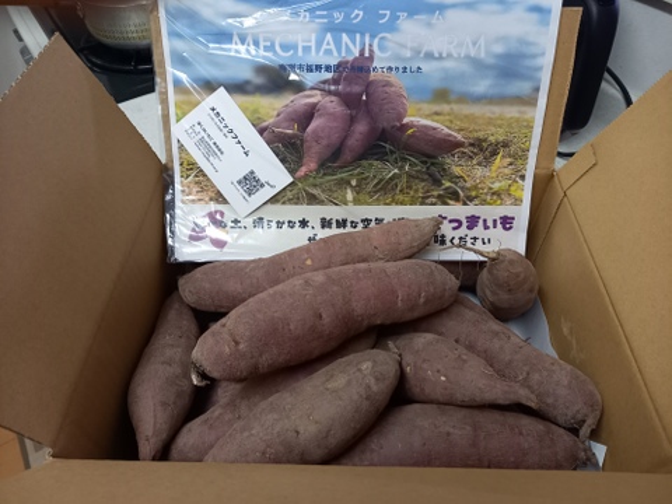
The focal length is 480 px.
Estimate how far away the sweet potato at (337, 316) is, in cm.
32.4
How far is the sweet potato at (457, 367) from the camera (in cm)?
32.2
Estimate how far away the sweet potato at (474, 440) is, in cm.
31.8
